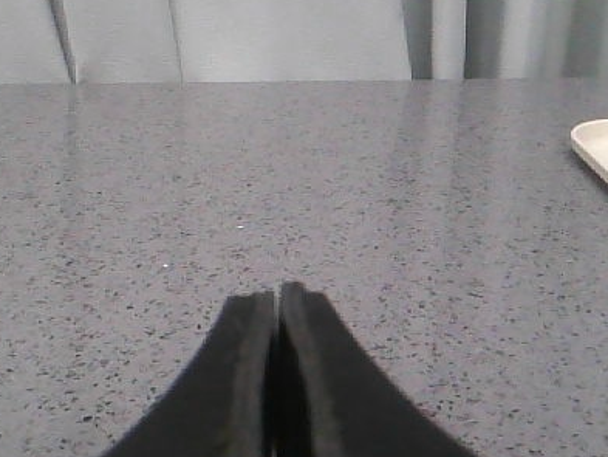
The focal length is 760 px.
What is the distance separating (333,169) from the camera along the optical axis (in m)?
0.435

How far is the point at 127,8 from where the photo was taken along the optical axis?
57.9 centimetres

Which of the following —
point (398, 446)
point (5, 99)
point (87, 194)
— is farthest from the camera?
point (5, 99)

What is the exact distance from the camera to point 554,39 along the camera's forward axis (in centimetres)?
63.9

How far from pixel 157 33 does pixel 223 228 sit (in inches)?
11.28

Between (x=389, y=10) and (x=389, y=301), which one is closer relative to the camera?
(x=389, y=301)

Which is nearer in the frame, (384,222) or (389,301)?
(389,301)

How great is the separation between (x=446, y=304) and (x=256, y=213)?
0.117 m

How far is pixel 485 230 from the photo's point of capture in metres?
0.364

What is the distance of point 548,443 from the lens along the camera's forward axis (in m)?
0.234

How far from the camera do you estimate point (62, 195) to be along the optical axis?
1.315 ft

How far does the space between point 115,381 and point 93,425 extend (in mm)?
22

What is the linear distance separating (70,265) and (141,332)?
65mm

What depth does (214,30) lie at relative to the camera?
23.72 inches

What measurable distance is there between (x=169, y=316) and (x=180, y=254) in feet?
0.166

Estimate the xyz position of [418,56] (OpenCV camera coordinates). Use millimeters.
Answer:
(95, -143, 626)

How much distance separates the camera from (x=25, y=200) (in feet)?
1.294

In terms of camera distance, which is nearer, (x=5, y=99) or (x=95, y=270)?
(x=95, y=270)

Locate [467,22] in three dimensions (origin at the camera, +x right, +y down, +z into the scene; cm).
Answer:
(13.5, -17.0, 62.1)

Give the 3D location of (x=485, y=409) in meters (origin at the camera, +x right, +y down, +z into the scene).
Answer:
(0.057, 0.057, 0.248)

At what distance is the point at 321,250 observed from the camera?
34.5cm

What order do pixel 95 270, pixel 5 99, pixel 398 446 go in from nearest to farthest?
pixel 398 446, pixel 95 270, pixel 5 99
